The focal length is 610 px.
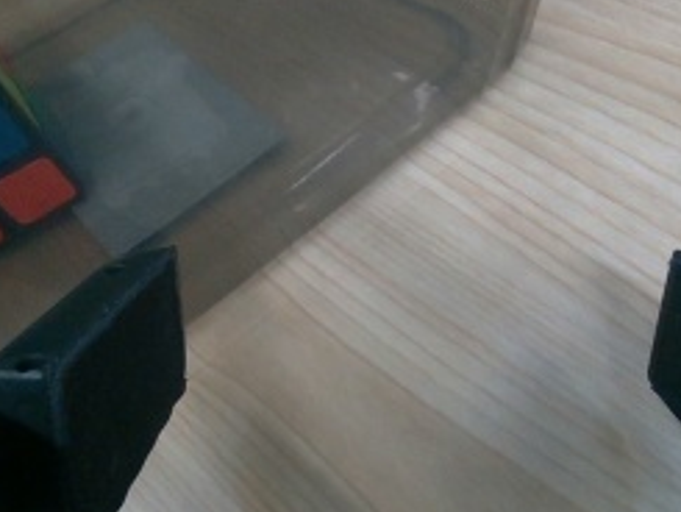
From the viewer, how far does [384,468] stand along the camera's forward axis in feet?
0.36

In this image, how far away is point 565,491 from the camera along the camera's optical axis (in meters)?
0.10

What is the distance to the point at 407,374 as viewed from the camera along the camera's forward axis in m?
0.12

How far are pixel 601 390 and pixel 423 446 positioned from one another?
3.5 centimetres

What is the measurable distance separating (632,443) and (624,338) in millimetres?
21

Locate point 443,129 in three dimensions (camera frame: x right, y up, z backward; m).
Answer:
(0.026, 0.032, -0.152)

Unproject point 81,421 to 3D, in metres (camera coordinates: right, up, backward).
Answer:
(-0.028, -0.018, -0.065)

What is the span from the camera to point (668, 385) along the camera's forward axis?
93 millimetres

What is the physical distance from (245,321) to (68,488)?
2.63 inches

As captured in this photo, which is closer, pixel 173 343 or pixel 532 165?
pixel 173 343

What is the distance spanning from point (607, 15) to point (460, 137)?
0.06 m

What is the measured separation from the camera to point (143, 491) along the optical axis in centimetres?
11.2

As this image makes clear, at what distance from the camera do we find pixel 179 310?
0.09m

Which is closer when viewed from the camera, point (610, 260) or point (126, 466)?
point (126, 466)

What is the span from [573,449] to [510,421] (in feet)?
0.04

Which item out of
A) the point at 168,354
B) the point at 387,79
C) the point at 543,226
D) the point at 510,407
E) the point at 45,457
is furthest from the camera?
the point at 387,79

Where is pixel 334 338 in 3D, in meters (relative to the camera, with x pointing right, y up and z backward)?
(-0.001, -0.017, -0.124)

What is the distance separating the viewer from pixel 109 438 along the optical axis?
71 mm

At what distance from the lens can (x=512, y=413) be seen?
11.2 cm

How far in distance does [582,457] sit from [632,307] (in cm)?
3.3

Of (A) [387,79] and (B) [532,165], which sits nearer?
(B) [532,165]

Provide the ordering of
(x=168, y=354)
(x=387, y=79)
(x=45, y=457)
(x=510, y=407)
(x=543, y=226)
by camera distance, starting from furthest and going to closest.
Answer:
(x=387, y=79)
(x=543, y=226)
(x=510, y=407)
(x=168, y=354)
(x=45, y=457)

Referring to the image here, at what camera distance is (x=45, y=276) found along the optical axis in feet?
0.41
